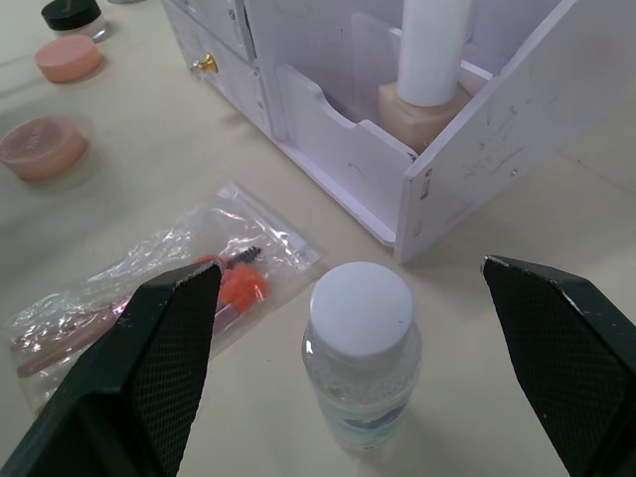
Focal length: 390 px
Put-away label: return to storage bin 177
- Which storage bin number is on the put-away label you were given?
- The label says storage bin 177.
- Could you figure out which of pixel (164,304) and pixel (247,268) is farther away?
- pixel (247,268)
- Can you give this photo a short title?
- Tabletop with cosmetics and an organizer
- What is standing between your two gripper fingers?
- It is a small clear bottle with a white cap.
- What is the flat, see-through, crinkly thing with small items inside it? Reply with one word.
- Bag
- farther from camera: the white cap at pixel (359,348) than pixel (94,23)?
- no
